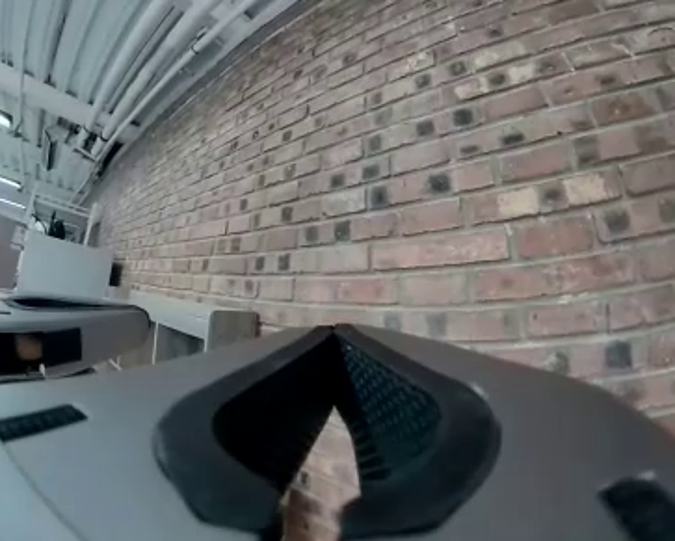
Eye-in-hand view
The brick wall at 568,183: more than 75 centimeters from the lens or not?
no
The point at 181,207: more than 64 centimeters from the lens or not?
yes
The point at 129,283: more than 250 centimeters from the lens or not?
no
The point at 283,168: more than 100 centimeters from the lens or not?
no
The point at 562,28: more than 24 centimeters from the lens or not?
yes
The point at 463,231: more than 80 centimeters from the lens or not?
no
